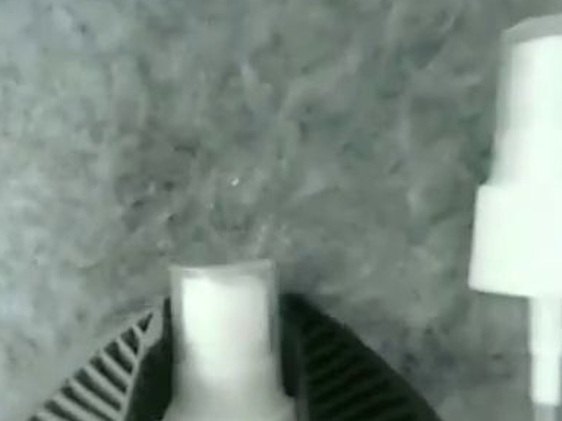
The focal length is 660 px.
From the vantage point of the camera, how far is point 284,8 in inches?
4.44

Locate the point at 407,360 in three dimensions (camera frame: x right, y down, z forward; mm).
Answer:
(25, 30, 131)

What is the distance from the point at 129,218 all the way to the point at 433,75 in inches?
2.34

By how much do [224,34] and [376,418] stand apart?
0.07 m

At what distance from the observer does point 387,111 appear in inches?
4.66

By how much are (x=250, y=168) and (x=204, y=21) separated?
0.03 meters

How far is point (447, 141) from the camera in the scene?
0.12 m

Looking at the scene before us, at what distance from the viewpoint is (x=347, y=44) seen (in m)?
0.12

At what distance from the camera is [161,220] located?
0.395ft

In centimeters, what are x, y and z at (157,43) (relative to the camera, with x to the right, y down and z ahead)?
(-2.1, -2.8, 11.3)

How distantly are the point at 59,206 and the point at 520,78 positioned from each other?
0.270 ft

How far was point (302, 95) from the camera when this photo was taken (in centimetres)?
11.7

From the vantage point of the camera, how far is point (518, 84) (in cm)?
11.2

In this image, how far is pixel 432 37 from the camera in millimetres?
115

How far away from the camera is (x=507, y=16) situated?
4.54 inches

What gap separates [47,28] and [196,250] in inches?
1.80

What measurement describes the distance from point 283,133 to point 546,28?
0.05 m

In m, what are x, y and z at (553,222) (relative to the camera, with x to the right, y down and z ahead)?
(0.043, 0.002, 0.107)
